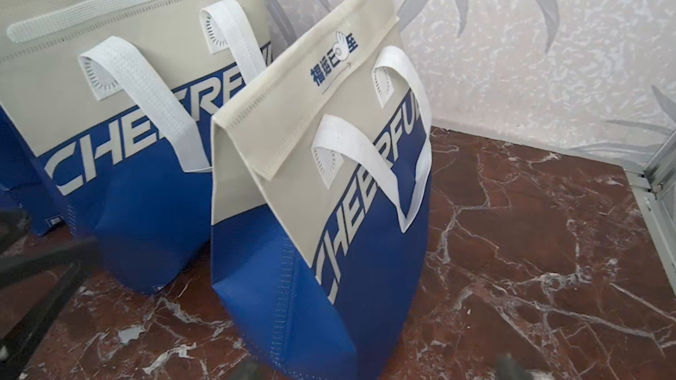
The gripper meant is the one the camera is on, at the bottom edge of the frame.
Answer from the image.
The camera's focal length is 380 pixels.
1. In the camera's picture, would you move the gripper up or down to point at the white handle seen at (115, 65)? Answer in a sentence.
Nudge it up.
2. In this picture, the white handle seen at (115, 65) is left of the gripper or right? Tell me briefly.
From what I can see, left.
3. left/right distance from the fingertips to the bag seen at (319, 241)
Answer in a sentence.
It comes to 0.032 metres left.
4. The white handle seen at (115, 65) — how far ahead of the fingertips along the approach axis? Tell me briefly.
Around 0.185 metres forward.
